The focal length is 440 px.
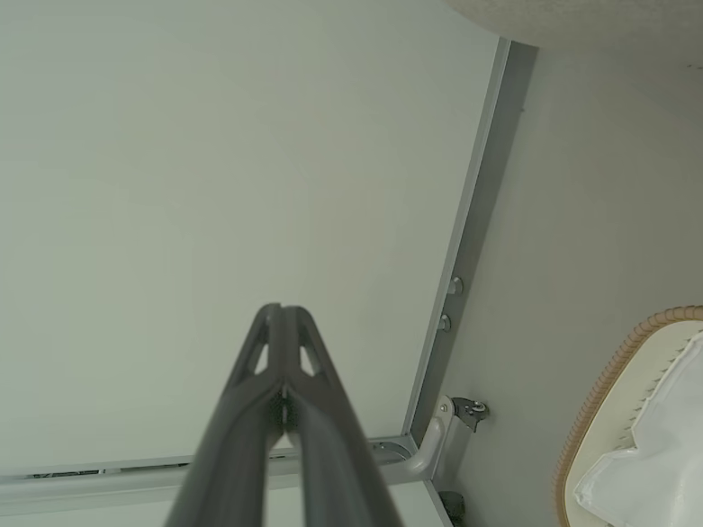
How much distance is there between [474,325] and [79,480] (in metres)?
0.843

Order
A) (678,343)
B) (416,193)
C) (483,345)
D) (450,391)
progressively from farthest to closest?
(450,391), (483,345), (416,193), (678,343)

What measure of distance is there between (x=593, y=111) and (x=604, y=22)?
41.7cm

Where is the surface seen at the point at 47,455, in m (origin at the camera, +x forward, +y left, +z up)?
(0.824, 0.645, -0.414)

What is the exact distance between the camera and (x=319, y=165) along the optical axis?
706mm

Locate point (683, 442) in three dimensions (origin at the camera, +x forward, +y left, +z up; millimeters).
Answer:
(458, -308, -169)

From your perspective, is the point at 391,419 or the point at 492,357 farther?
the point at 391,419

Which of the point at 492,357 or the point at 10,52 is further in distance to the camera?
the point at 492,357

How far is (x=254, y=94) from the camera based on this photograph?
0.631 m

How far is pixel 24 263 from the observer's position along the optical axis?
2.068 ft

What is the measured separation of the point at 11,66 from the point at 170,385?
1.968 ft

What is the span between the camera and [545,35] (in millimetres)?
334

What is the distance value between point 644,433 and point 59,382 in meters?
0.878

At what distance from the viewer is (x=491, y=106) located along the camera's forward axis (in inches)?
29.02

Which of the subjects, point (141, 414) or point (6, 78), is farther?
point (141, 414)

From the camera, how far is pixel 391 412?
101.7 cm

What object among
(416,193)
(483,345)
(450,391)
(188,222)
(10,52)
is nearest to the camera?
(10,52)

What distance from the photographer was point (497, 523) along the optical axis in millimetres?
845

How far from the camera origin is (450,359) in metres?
1.000

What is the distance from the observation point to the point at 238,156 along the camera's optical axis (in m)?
0.664

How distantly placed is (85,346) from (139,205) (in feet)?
0.982

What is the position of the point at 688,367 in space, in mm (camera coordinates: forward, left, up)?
(425, -286, -90)

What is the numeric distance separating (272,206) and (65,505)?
697mm
